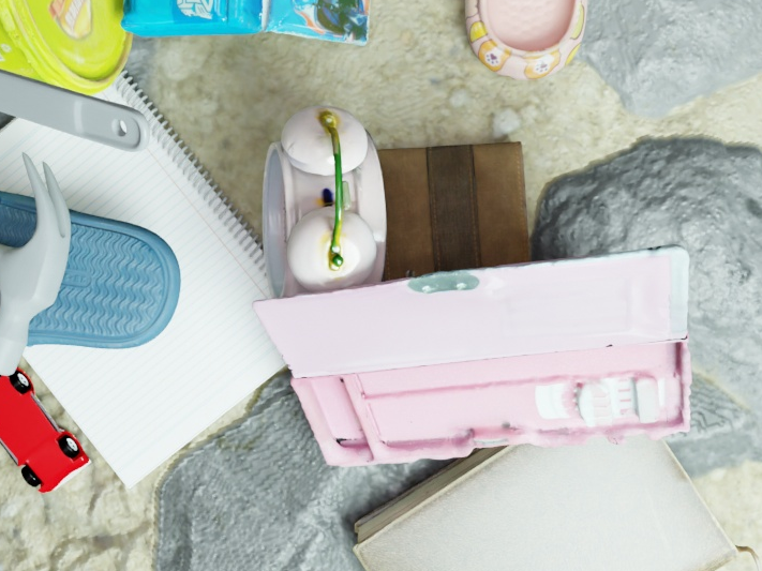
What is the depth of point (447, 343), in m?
0.554
